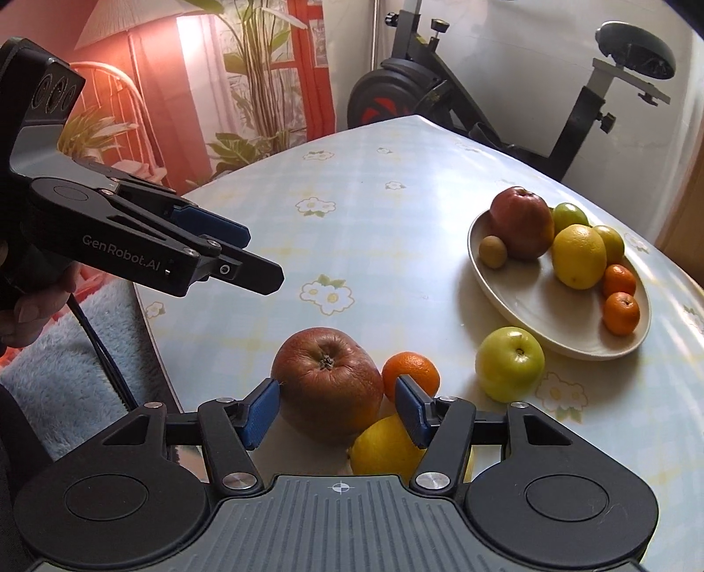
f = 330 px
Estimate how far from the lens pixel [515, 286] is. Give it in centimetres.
about 27.0 cm
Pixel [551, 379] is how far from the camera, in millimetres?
about 210 mm
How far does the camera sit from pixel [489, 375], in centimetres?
about 18.6 cm
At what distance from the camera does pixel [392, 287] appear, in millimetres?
about 284 mm
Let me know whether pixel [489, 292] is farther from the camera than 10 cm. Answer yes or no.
yes
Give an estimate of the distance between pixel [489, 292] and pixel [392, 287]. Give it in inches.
about 3.3 in
